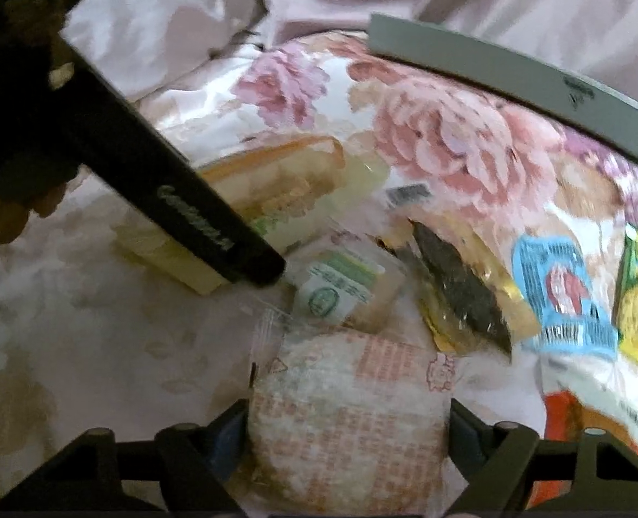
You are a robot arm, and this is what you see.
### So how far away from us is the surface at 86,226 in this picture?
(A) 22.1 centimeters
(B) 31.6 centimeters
A

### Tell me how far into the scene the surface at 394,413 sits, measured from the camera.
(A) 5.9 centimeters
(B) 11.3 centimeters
B

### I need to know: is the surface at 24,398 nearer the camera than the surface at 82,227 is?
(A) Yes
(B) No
A

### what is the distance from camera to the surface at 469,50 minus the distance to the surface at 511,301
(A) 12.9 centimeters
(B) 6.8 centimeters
B

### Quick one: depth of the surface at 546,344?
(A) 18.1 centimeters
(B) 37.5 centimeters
A

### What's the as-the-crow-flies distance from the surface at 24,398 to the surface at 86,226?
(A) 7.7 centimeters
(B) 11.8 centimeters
B

